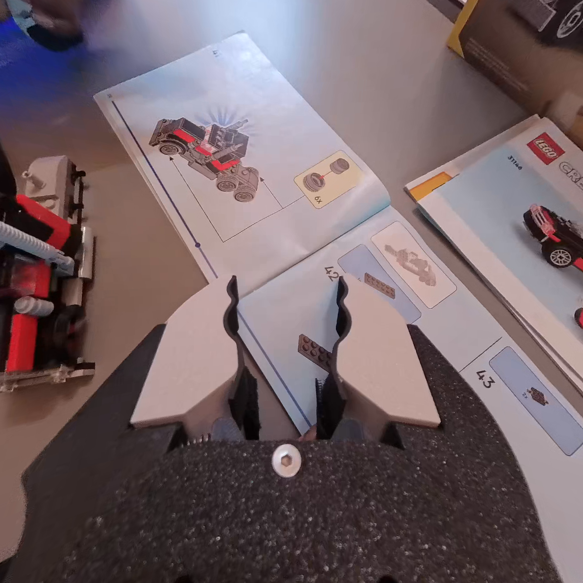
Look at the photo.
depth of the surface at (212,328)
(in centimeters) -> Approx. 8.9 cm
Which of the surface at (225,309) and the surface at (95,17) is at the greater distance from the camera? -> The surface at (95,17)
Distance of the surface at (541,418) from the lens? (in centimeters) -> Approx. 12.7 cm
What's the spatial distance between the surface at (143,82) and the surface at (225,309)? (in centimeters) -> Approx. 20.9 cm
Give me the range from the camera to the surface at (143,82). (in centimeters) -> Approx. 18.8 cm
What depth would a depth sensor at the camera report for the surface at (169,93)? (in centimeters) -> Approx. 18.6 cm
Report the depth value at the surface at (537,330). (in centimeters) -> Approx. 13.9 cm
